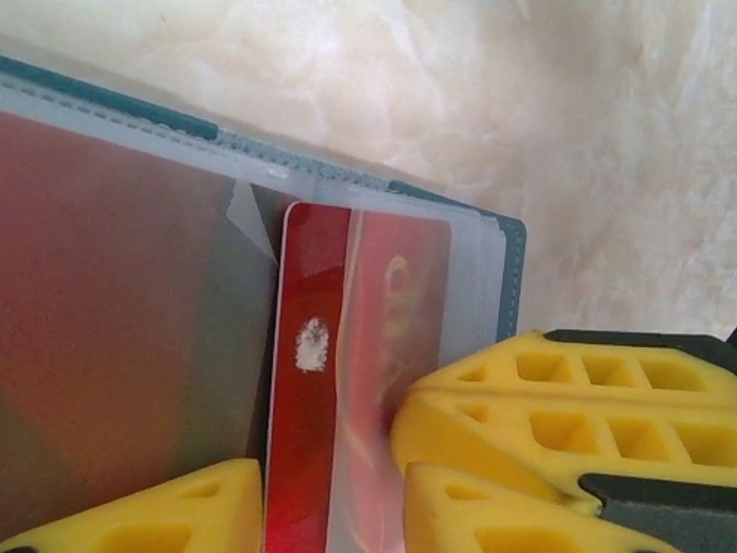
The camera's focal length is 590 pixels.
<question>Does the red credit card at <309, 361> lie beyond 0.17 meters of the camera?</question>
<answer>No</answer>
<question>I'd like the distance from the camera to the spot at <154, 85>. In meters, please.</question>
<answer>0.089 meters</answer>
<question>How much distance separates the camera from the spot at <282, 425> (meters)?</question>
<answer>0.097 meters</answer>
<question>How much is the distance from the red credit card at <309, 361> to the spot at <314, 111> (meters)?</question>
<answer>0.048 meters</answer>
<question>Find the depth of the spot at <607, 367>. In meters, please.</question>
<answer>0.123 meters</answer>
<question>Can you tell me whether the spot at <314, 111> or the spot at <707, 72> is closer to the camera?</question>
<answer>The spot at <314, 111></answer>
